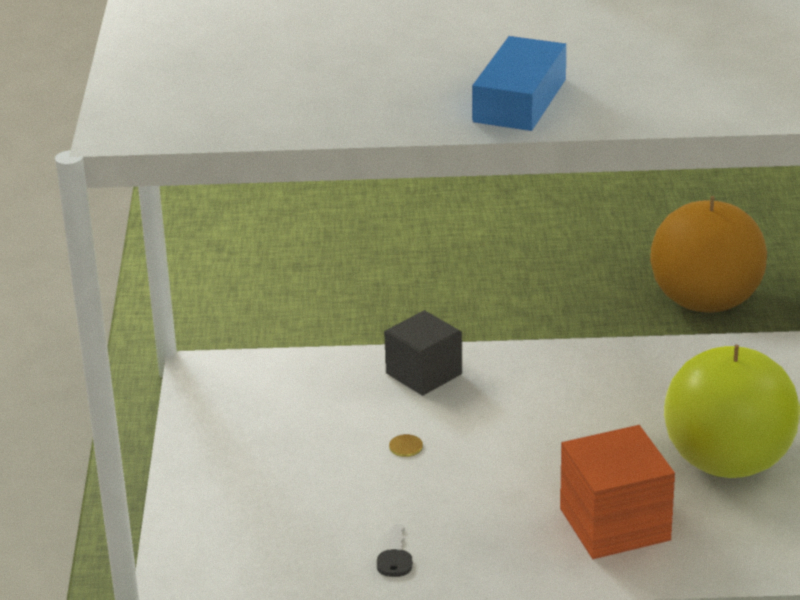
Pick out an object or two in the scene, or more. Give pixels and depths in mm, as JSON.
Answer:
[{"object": "block", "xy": [616, 491], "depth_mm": 1075}, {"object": "cube", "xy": [423, 352], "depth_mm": 1210}]

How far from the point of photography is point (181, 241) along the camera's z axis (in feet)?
4.661

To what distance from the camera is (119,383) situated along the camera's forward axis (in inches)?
50.25

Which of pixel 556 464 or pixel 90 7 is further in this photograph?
pixel 90 7

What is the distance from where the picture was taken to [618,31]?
1012 mm

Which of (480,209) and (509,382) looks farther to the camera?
(480,209)

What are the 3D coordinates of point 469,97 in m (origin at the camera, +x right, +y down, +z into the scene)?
(0.033, -0.096, 0.956)

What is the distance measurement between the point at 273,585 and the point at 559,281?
369mm

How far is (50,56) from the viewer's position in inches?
130.28

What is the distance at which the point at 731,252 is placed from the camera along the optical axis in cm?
128.4

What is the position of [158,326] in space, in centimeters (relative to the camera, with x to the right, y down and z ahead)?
(-15.1, 1.7, 125.8)

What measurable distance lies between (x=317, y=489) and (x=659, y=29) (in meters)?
0.333

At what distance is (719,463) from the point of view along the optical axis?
1.123 m

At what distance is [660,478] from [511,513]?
0.312 feet

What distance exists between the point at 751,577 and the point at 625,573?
67 mm

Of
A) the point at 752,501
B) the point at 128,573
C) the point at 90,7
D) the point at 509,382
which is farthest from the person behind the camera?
the point at 90,7

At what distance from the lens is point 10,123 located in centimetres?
311.4

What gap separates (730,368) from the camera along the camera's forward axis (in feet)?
3.682
